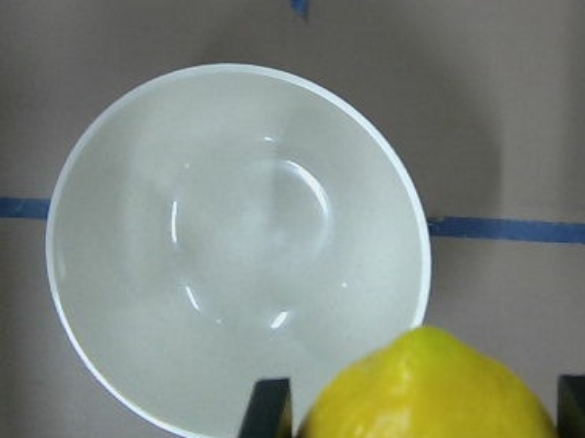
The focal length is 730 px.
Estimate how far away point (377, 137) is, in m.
0.270
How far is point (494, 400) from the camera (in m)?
0.143
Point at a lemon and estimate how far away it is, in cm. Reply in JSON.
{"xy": [426, 435], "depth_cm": 13.4}
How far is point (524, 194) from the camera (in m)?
0.340
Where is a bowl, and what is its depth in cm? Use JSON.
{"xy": [237, 233], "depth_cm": 35.2}
